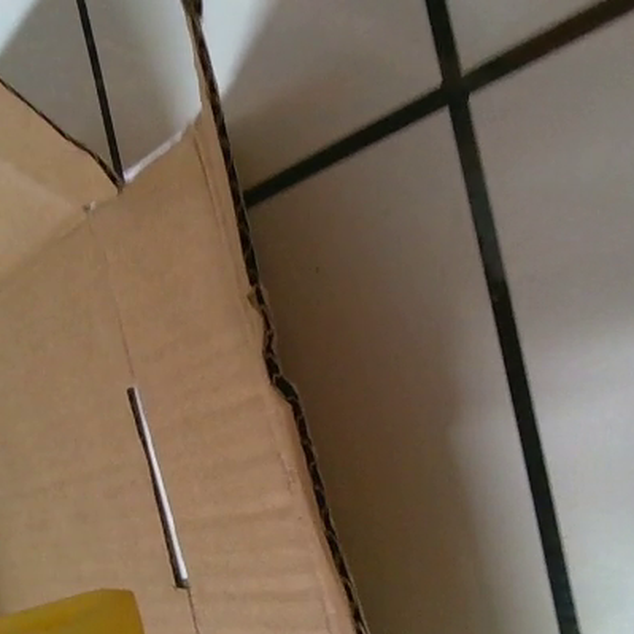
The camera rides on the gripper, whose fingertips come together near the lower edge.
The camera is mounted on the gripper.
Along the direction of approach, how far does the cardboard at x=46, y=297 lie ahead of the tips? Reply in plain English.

Projected onto the approach axis, the distance from the fingertips to the cardboard at x=46, y=297 comes to 12.3 centimetres.

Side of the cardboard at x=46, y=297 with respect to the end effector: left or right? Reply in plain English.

With the gripper as reference, the cardboard at x=46, y=297 sits to the left.

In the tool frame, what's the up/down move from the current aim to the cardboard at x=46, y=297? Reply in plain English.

Measured in the wrist cam image, the cardboard at x=46, y=297's vertical distance from the end effector's aim line is 0.9 centimetres up.

